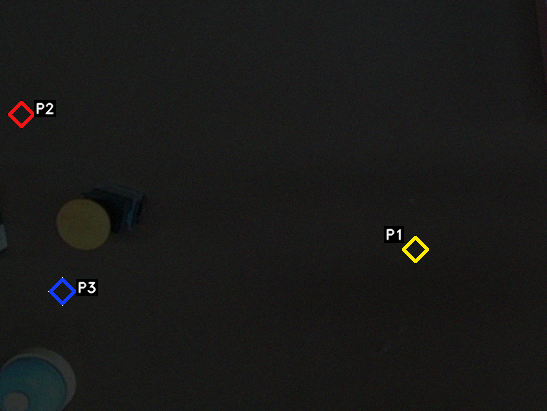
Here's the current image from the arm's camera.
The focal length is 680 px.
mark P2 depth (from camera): 60.1cm
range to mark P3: 63.0cm
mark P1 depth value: 56.6cm
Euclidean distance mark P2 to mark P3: 15.5cm
